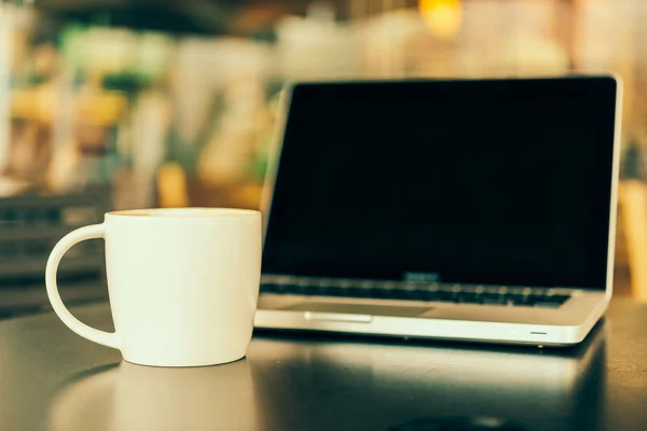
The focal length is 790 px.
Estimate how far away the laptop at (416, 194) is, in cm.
83.6
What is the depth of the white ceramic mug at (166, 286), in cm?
51.3
